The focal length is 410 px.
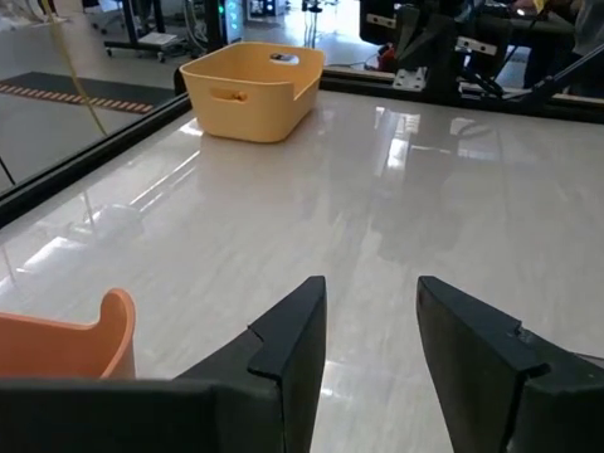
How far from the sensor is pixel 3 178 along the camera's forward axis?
2.14 metres

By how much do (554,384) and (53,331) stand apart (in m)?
0.23

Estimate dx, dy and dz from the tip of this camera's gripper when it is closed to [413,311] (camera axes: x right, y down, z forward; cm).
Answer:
(6.0, 4.1, 17.8)

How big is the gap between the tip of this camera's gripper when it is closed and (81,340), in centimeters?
17.0

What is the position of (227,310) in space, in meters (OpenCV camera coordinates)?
(-0.052, 0.059, 0.290)

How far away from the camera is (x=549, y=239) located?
1.161 ft

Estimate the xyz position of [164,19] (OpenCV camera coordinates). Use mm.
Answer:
(-1410, -2133, 4330)

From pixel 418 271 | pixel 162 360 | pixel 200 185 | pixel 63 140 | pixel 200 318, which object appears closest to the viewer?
pixel 162 360

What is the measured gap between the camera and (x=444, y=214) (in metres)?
0.39

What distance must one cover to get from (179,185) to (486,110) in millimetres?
507

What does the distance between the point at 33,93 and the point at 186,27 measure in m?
1.72

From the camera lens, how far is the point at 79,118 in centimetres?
289.1

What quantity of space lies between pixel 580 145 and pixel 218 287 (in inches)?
20.77

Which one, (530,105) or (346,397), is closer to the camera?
(346,397)

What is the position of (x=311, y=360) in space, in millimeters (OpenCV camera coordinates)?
(2, 26, 80)

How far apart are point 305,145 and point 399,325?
306 mm

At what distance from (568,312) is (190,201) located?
0.34 m

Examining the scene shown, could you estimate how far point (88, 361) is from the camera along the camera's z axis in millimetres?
217

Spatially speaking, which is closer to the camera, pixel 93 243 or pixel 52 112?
pixel 93 243

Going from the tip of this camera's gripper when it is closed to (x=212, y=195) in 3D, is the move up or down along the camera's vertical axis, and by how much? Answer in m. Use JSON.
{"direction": "up", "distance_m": 0.051}

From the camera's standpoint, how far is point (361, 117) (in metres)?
0.61

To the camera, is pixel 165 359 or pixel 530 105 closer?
pixel 165 359

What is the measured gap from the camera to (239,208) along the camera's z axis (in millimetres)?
400

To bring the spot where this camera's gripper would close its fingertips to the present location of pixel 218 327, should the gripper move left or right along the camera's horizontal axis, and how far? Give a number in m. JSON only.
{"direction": "left", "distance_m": 0.075}

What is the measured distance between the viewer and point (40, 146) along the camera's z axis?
253.6cm

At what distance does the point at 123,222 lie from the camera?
37.8 centimetres

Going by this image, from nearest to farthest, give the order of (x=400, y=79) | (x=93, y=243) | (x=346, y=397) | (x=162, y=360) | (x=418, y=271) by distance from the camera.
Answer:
(x=346, y=397)
(x=162, y=360)
(x=418, y=271)
(x=93, y=243)
(x=400, y=79)
